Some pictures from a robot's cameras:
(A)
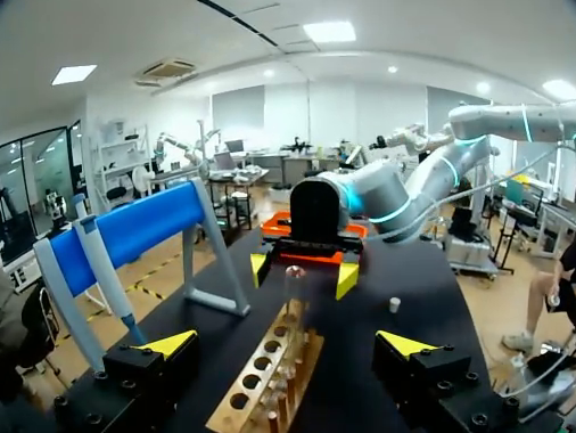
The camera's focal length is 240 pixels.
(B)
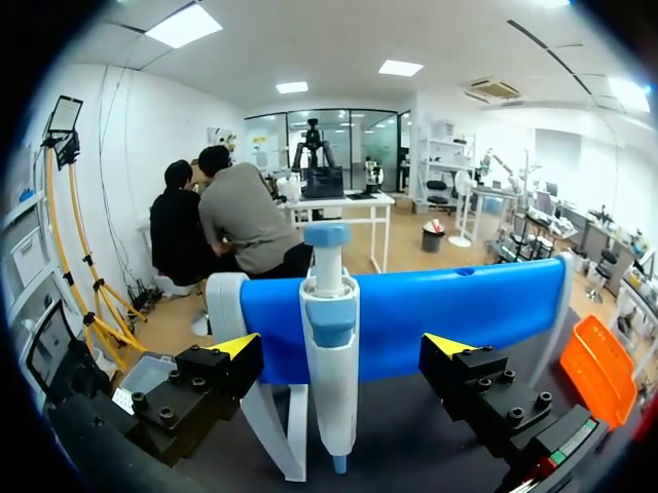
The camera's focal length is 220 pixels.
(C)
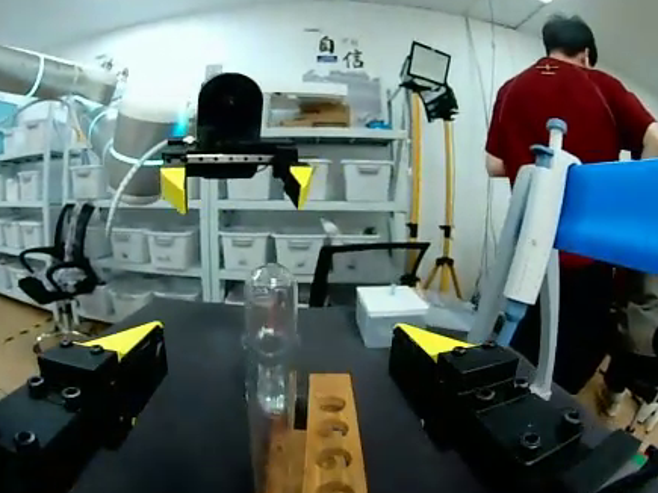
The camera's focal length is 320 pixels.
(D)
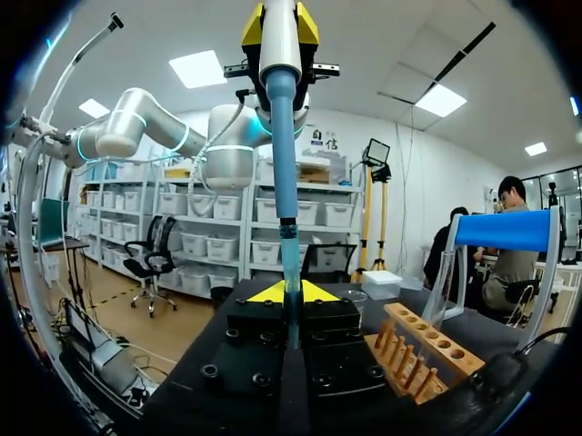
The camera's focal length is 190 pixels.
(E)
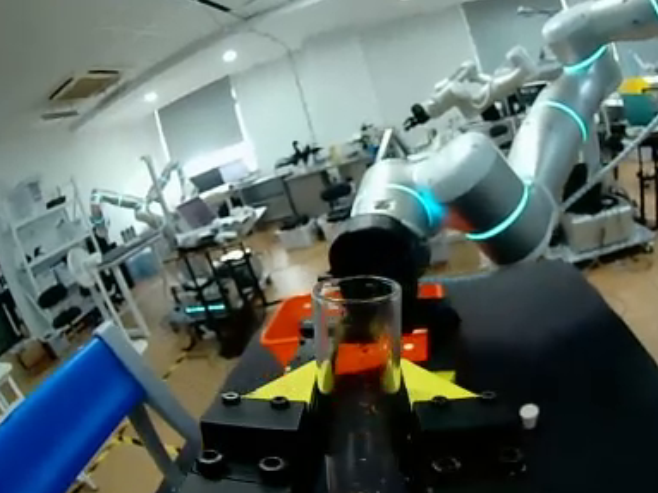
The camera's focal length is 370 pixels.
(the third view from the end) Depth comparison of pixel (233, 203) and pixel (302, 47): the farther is pixel (302, 47).
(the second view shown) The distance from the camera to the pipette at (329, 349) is 0.3 feet.
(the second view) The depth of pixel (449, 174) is 12.3 feet.
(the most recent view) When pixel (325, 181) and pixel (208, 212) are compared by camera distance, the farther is pixel (325, 181).
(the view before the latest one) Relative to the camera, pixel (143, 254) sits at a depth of 5.4 feet.
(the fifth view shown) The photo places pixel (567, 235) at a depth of 6.2 feet.
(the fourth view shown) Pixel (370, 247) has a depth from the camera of 7.8 feet.
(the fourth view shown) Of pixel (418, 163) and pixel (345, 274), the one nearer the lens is pixel (345, 274).
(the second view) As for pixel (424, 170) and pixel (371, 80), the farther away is pixel (424, 170).
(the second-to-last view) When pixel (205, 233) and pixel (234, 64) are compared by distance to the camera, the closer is pixel (234, 64).
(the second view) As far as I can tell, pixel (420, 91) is 10.7 feet from the camera.
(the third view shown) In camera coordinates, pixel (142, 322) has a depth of 1.7 feet.
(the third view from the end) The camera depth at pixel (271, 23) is 6.8 feet.
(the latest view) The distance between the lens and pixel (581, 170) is 6.5 feet.
